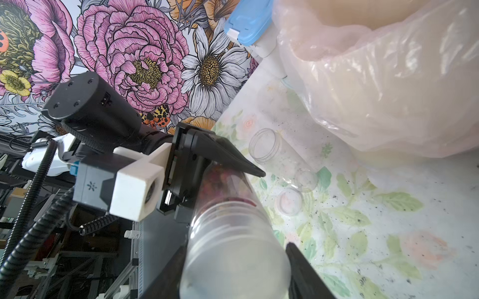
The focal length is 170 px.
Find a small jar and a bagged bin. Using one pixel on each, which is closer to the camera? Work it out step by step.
Small jar: pixel (272, 152), depth ≈ 25.0 cm
Bagged bin: pixel (381, 60), depth ≈ 10.8 cm
Comparison: 10.8 < 25.0
Closer to the camera: bagged bin
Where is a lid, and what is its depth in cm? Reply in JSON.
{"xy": [248, 20], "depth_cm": 45.0}
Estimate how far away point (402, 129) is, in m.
0.131
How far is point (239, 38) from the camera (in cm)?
44.3
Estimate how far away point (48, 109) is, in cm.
15.5
